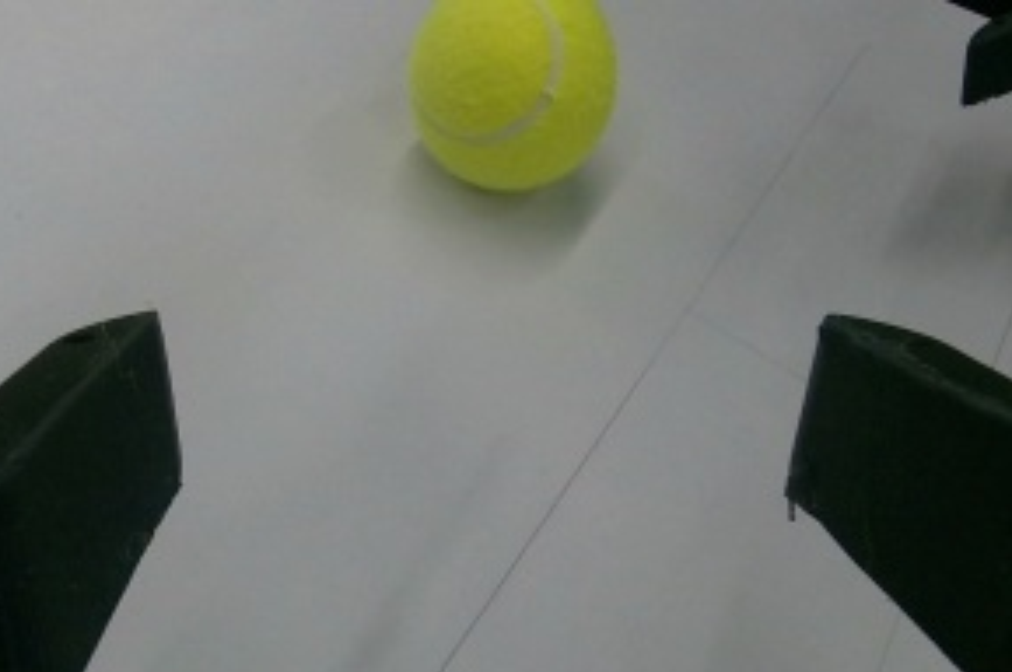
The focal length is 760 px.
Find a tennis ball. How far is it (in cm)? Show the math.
Position in the image: (513, 71)
Edge pixels: (411, 96), (611, 96)
Apparent span = 611 - 411 = 200 px
True span ≈ 6.0 cm
Distance from the camera = focal length * true span / apparent span = 760 * 6.0 / 200 = 22.8 cm
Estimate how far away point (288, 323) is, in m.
0.230
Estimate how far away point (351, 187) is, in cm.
26.0
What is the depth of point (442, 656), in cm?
18.6
